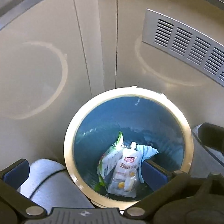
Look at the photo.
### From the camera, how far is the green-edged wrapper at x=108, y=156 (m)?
0.525 m, roughly.

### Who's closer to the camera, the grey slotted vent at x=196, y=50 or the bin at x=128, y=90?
Looks like the grey slotted vent.

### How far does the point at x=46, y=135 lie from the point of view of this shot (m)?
Its depth is about 0.402 m.

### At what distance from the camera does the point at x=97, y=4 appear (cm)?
Around 32.1 cm.

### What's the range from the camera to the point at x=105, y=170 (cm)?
About 52.5 cm.

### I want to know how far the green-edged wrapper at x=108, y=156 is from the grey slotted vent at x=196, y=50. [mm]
Just about 389 mm.

